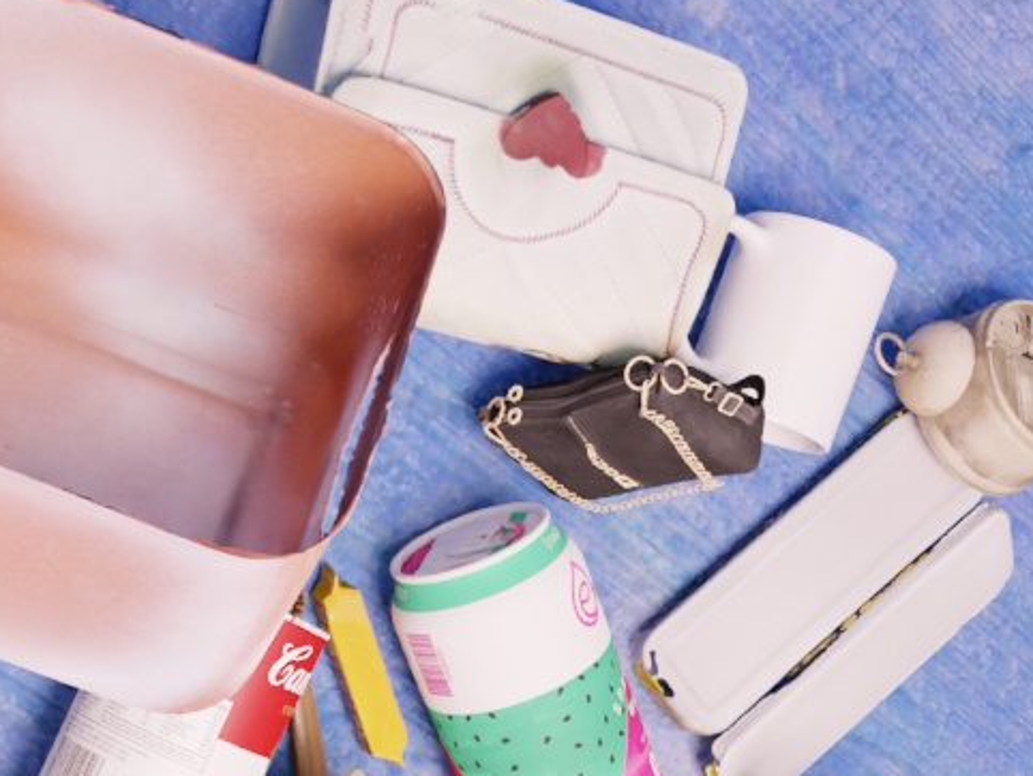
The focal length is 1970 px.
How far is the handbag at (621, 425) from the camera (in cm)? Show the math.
Endpoints: (489, 439), (761, 379)
Real size ≈ 12.1 cm
Size in pixels = √((761 − 489)² + (439 − 379)²) = 279 px
Distance from the camera = focal length × real size / size in pixels = 1970 × 12.1 / 279 = 85.4 cm
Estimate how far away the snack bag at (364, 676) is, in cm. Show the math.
Endpoints: (325, 566), (397, 764)
Real size ≈ 9.4 cm
Size in pixels = √((397 − 325)² + (764 − 566)²) = 211 px
Distance from the camera = focal length × real size / size in pixels = 1970 × 9.4 / 211 = 87.8 cm
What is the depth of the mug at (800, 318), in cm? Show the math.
Endpoints: (846, 229), (765, 442)
Real size ≈ 10.4 cm
Size in pixels = √((846 − 765)² + (442 − 229)²) = 228 px
Distance from the camera = focal length × real size / size in pixels = 1970 × 10.4 / 228 = 89.9 cm
